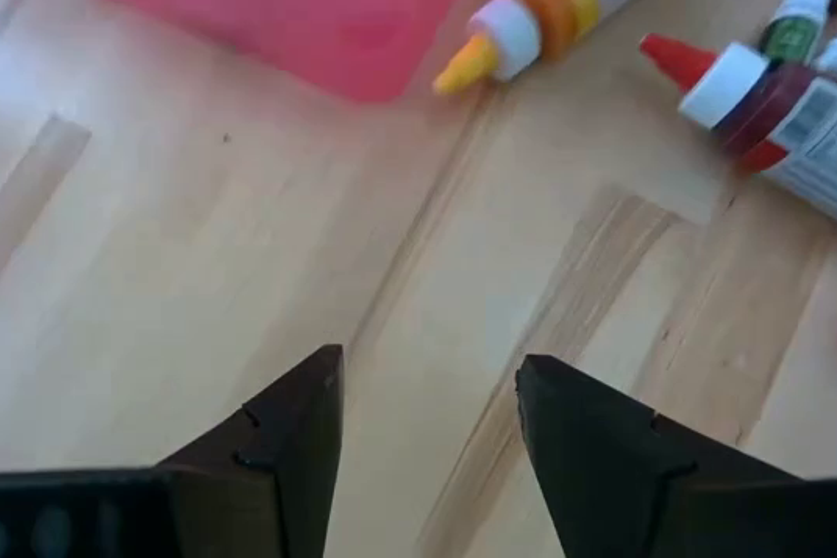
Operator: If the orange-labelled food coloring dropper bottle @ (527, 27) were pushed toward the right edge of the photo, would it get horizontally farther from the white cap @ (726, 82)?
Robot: no
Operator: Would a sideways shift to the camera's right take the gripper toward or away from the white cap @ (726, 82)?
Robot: toward
